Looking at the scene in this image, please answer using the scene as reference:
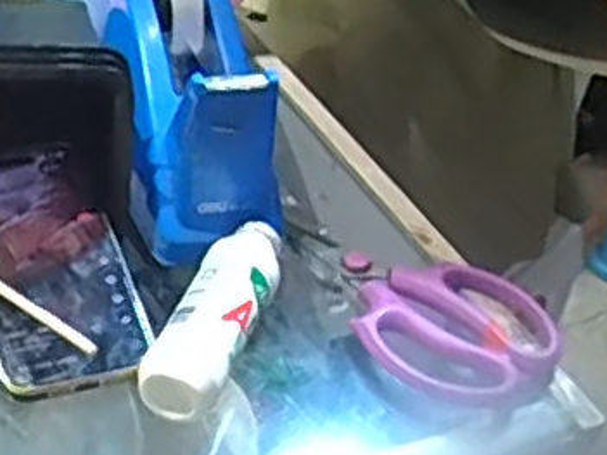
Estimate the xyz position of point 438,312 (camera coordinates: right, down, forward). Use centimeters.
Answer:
(6.7, 4.2, 54.1)

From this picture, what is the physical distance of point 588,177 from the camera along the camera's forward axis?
2.274 metres

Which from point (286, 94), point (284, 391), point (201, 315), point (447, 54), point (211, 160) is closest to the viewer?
point (201, 315)

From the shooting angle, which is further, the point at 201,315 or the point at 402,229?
the point at 402,229

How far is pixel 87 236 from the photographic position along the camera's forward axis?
0.524 meters

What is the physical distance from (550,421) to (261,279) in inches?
5.88

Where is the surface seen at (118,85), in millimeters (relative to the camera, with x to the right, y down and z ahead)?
(-88, -67, 508)

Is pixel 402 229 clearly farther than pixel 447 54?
No

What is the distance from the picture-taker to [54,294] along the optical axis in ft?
1.609

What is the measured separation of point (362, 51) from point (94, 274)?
0.363 m

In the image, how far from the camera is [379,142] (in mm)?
837

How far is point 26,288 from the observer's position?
0.487 meters

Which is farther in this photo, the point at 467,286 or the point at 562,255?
the point at 562,255

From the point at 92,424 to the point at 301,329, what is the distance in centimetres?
15.1

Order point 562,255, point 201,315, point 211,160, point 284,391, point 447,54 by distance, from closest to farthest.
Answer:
point 201,315 < point 211,160 < point 284,391 < point 447,54 < point 562,255

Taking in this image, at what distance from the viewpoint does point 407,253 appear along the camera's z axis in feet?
1.952

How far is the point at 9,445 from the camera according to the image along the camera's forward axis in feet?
1.575

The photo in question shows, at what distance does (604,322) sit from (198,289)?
135.0cm

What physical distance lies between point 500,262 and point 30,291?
0.499m

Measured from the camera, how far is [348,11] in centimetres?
80.8

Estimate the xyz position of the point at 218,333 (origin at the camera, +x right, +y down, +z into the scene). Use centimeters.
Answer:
(-3.7, 4.6, 46.8)

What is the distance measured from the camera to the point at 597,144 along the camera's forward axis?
2220 millimetres

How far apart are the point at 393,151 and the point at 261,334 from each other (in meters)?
0.280
